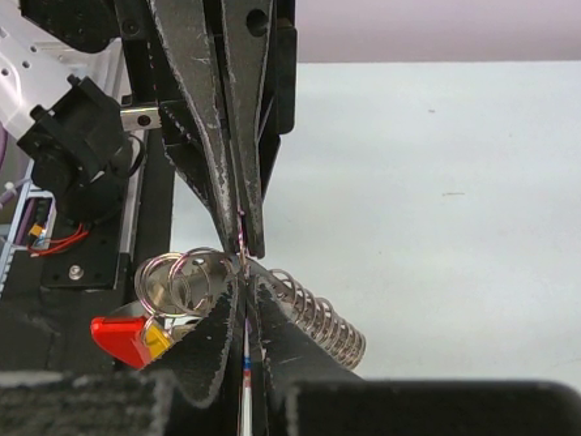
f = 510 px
Q1. Which one's nearer, pixel (269, 24) or pixel (362, 95)?
A1. pixel (269, 24)

Q2. Which one's nearer, pixel (146, 98) or pixel (80, 249)?
A2. pixel (146, 98)

Q3. Which one's nearer, pixel (4, 107) or pixel (513, 287)?
A3. pixel (4, 107)

Q4. Compute the depth of pixel (465, 230) in camera coordinates.
A4. 55.9 centimetres

Q5. Pixel (269, 24) from pixel (146, 98), distance?
A5. 7.6 centimetres

Q6. In three-dimensional space, how far apart are pixel (80, 249) and pixel (513, 287)?
A6. 43.5 centimetres

Q7. In the actual world, pixel (362, 95) is how far from pixel (465, 230)?
A7. 23.9 centimetres

